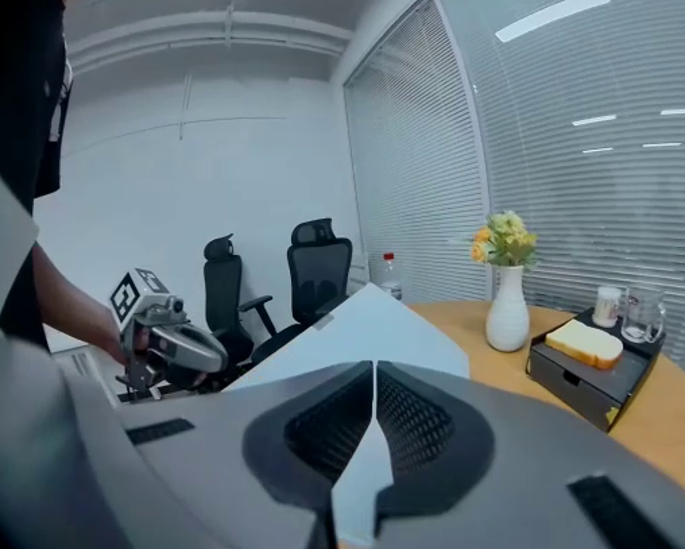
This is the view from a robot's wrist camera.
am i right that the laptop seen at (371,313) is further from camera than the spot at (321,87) nope
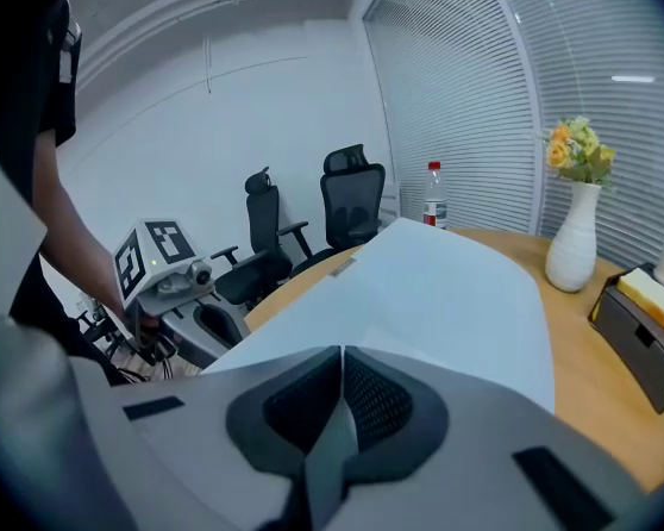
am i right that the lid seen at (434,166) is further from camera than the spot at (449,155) nope
